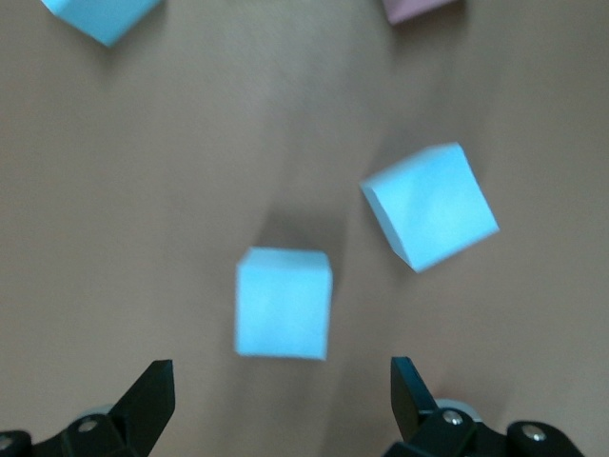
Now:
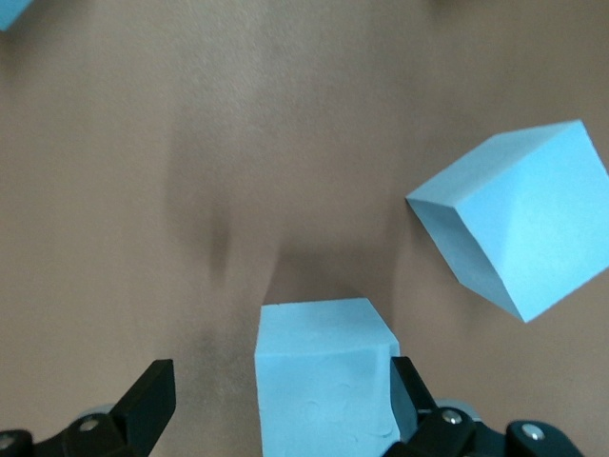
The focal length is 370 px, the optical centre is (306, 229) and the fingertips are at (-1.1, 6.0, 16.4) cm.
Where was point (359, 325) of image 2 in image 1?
[312, 263]
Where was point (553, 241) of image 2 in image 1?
[438, 222]
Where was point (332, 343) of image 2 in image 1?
[290, 269]
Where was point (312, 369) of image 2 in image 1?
[275, 282]
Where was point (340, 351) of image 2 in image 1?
[295, 274]
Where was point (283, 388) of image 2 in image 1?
[254, 292]
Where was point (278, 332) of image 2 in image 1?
[256, 259]
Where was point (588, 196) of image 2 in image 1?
[463, 195]
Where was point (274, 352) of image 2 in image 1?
[251, 267]
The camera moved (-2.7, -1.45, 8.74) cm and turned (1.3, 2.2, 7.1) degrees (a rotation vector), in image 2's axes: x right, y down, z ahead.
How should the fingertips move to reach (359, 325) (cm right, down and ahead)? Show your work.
In image 1: (312, 263)
Lens distortion: small
With the camera's turn undone = (312, 263) rotated by (-1.3, -2.2, -7.1) degrees = (303, 271)
Disparity in x = 303 − 359 = -56 px
Pixels from centre = 303 − 306 = -3 px
Depth = (focal length × move right − pixels from centre × move ahead) ÷ disparity = (370 × (-2.7) − (-3) × 8.74) ÷ (-56) = (-999 − (-26.22)) ÷ (-56) = -972.78 ÷ (-56) = 17.4 cm
Right of the camera = (x − centre x) × depth ÷ focal length = (359 − 306) × 17.4 ÷ 370 = 2.5 cm
Down from the camera = (y − centre y) × depth ÷ focal length = (325 − 229) × 17.4 ÷ 370 = 4.5 cm
Offset = (right, down, depth) − fingertips = (2.5, 4.5, 17.4) − (-1.1, 6.0, 16.4) = (3.6, -1.5, 1.0) cm
Between the fingers? maybe
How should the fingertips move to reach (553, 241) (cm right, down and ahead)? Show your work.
In image 1: (438, 222)
Lens distortion: small
With the camera's turn undone = (438, 222) rotated by (-1.3, -2.2, -7.1) degrees = (421, 215)
Disparity in x = 421 − 553 = -132 px
Pixels from centre = 421 − 306 = 115 px
Depth = (focal length × move right − pixels from centre × move ahead) ÷ disparity = (370 × (-2.7) − 115 × 8.74) ÷ (-132) = (-999 − 1005.1) ÷ (-132) = -2004.1 ÷ (-132) = 15.2 cm
Right of the camera ≈ 10.3 cm
Down from the camera ≈ 0.5 cm
Offset = (right, down, depth) − fingertips = (10.3, 0.5, 15.2) − (-1.1, 6.0, 16.4) = (11.4, -5.5, -1.2) cm
Between the fingers? no
